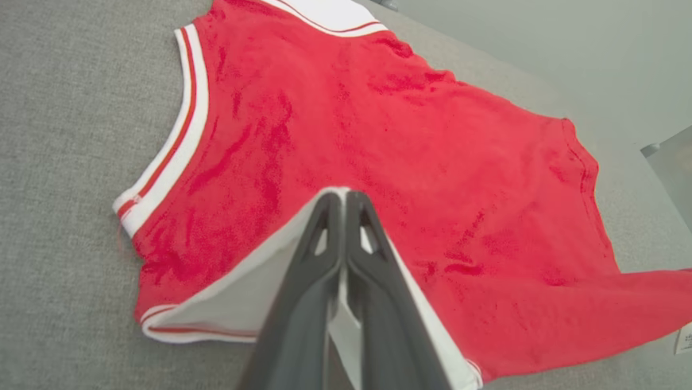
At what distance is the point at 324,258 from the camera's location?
0.08m

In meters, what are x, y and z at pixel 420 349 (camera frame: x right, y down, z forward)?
(0.013, 0.026, 0.067)

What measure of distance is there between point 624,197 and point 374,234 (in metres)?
0.54

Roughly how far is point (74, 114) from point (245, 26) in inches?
5.41

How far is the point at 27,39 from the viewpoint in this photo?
0.21 m

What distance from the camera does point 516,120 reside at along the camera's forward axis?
42.2 centimetres

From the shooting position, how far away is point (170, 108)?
233 mm

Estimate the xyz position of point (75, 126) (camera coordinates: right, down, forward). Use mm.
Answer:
(-146, -37, 200)

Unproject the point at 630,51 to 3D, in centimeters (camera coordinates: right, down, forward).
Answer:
(67.9, -34.3, 92.0)

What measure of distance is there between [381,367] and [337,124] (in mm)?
237

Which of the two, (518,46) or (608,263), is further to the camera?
(518,46)

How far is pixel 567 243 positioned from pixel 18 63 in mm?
430

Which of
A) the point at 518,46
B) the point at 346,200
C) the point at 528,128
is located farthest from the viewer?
the point at 518,46

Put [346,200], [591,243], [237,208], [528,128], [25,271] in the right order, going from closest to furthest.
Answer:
1. [346,200]
2. [25,271]
3. [237,208]
4. [591,243]
5. [528,128]

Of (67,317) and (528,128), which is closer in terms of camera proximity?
(67,317)

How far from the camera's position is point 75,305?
0.556 ft

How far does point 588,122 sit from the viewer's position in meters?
0.59

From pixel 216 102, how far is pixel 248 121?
0.93 inches

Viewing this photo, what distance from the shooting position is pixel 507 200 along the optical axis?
338 mm

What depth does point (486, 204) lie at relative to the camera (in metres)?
0.32

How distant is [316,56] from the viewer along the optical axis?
31.5 cm

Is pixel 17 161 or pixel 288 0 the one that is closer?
pixel 17 161

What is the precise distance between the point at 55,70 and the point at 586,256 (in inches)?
17.27
